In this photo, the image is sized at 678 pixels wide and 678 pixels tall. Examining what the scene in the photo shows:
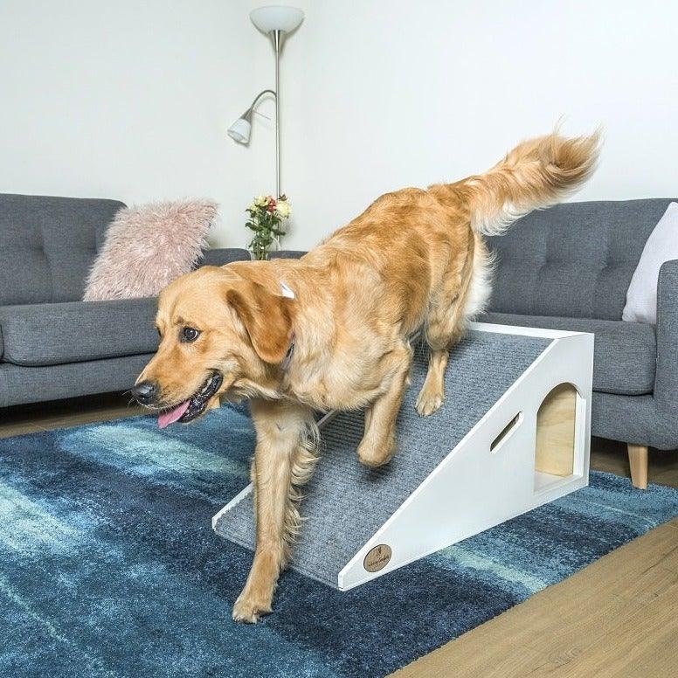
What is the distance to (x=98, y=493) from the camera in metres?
2.45

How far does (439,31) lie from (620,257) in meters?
1.88

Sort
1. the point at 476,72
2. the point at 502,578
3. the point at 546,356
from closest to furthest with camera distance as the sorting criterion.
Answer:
the point at 502,578 < the point at 546,356 < the point at 476,72

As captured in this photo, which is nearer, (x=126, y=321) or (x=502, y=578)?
(x=502, y=578)

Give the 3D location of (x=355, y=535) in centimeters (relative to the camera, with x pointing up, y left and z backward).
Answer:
(-49, -4, -187)

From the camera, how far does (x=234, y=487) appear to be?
8.24 feet

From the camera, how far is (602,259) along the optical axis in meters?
3.20

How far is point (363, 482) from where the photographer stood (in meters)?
2.04

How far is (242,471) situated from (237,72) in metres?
3.48

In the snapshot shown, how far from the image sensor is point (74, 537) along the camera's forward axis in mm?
2076

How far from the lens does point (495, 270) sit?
3.53 meters

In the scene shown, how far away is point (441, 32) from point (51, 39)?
2221mm

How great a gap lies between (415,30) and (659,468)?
2892 mm

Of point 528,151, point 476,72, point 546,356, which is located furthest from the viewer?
point 476,72

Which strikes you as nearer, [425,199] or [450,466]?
[450,466]

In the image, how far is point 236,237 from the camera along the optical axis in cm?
538

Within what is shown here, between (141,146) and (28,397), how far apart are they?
86.0 inches

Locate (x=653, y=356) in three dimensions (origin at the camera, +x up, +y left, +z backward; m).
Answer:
(-0.05, -0.99, -2.36)

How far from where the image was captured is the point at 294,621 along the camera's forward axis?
1.62 meters

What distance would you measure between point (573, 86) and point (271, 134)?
7.81ft

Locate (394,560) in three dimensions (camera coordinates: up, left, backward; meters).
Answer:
(-0.54, -0.14, -1.85)

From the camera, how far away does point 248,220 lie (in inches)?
213

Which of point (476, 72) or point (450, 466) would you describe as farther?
point (476, 72)
